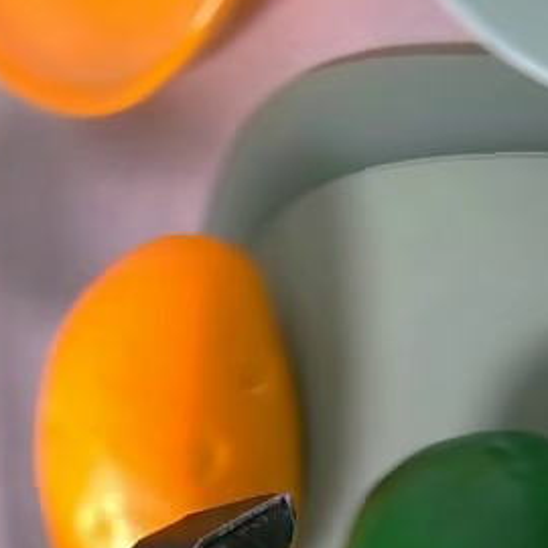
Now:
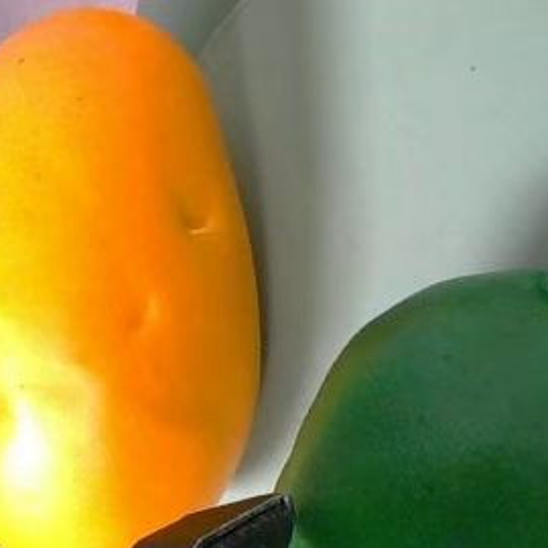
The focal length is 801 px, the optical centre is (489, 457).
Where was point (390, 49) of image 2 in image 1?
[398, 252]
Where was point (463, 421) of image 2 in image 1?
[444, 547]
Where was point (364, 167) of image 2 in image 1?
[379, 337]
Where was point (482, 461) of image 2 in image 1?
out of view
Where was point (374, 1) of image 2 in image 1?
[385, 217]
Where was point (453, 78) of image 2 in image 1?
[444, 276]
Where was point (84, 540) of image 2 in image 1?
out of view
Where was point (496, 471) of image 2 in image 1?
out of view
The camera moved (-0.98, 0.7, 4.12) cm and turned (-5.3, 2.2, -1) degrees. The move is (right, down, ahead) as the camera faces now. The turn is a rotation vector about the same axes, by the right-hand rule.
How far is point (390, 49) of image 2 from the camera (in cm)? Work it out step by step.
Same point in image 1: (398, 252)
Lens distortion: too large to triangulate
Estimated depth ≈ 14.1 cm
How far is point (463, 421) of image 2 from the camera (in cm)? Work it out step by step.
Same point in image 1: (444, 547)
Lens distortion: small
Corrected for the turn = (444, 547) rotated by (5.3, -2.2, 1) degrees = (412, 472)
Parallax in x = 412 - 463 = -51 px
Pixels from centre = 412 - 489 = -77 px
Depth = (focal length * move right - pixels from centre * move ahead) / parallax = (801 * (-0.98) - (-77) * 4.12) / (-51) = (-784.98 - (-317.24)) / (-51) = -467.74 / (-51) = 9.2 cm
